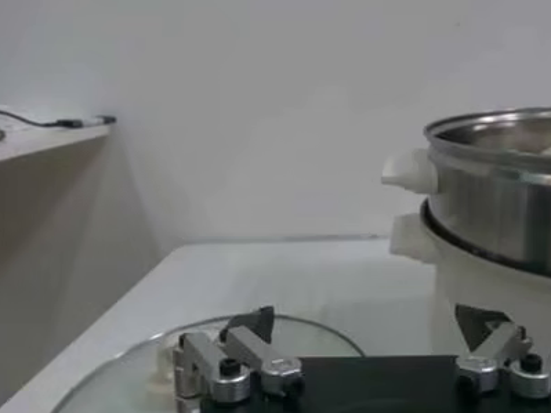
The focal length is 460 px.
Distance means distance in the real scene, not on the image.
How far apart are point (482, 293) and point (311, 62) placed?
0.480m

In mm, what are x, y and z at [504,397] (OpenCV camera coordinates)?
(76, 63, 140)

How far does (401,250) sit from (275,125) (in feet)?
1.320

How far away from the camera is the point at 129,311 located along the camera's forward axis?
1.947ft

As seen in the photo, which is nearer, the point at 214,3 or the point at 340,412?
the point at 340,412

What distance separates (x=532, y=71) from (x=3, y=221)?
0.908 meters

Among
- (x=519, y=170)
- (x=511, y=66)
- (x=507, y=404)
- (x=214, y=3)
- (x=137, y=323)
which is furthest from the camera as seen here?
(x=214, y=3)

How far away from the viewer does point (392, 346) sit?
1.477 feet

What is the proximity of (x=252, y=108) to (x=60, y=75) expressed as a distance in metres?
0.311

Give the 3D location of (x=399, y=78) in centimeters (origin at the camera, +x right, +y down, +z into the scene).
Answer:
(18.6, -19.2, 66.0)

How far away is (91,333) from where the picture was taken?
0.554m

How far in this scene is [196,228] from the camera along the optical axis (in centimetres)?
79.8

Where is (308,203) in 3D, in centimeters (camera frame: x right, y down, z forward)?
(5.6, -0.4, 74.6)

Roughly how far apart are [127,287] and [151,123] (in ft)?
0.987

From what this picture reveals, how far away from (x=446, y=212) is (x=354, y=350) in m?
0.189

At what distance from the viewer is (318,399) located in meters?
0.149

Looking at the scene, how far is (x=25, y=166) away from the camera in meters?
0.828

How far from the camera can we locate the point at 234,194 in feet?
2.516

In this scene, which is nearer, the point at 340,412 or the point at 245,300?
the point at 340,412

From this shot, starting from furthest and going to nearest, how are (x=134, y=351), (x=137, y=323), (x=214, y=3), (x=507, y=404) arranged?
(x=214, y=3), (x=137, y=323), (x=134, y=351), (x=507, y=404)

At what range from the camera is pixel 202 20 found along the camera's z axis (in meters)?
0.699

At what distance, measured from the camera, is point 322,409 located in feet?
0.472

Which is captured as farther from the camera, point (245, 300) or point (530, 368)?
point (245, 300)
